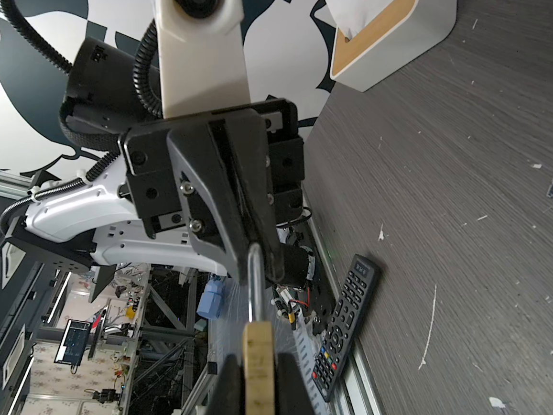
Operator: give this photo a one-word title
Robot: robotics
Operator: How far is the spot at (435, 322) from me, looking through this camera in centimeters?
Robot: 32.7 centimeters.
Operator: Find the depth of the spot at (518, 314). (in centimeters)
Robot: 26.5 centimeters.
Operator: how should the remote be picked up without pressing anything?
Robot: grip it by its long sides
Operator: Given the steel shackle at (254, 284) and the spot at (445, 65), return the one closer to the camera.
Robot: The steel shackle at (254, 284).
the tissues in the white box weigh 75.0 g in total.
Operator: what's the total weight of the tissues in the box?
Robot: the tissues weigh 75.0 g in total.
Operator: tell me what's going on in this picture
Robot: a black and white robot arm hangs beside a dark wood-grain tabletop, with a cluttered workshop area in the background.
